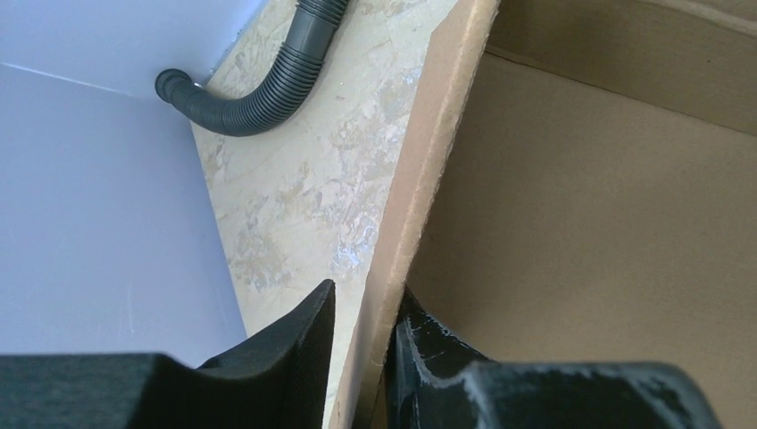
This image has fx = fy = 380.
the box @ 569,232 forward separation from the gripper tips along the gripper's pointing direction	2.5 cm
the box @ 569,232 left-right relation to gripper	right
